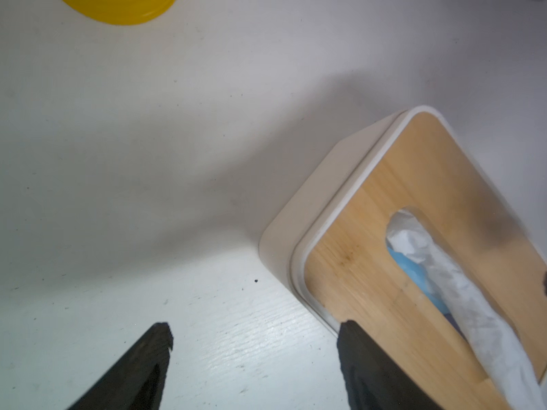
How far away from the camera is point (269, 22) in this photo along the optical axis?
174 mm

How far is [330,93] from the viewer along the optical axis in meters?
0.188

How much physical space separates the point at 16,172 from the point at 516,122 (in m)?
0.422

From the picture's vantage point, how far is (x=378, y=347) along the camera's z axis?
0.079m

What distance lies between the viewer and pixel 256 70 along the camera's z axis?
17.0 centimetres

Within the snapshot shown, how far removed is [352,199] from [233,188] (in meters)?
0.083

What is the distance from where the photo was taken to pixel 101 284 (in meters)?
0.138

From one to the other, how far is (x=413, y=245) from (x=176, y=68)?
0.584ft

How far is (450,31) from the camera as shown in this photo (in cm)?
22.7

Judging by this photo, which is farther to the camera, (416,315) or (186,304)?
(186,304)

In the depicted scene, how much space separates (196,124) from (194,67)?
3.8 cm

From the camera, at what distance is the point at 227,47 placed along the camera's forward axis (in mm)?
164

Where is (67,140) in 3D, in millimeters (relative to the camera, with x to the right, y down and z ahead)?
(-129, -37, 133)

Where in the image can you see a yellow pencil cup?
[117, 10]

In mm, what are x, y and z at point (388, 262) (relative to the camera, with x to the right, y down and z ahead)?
(58, 28, 123)

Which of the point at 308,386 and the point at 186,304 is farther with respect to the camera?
the point at 308,386

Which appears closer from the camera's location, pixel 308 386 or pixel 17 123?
pixel 17 123

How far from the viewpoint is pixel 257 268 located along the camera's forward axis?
16.8 centimetres
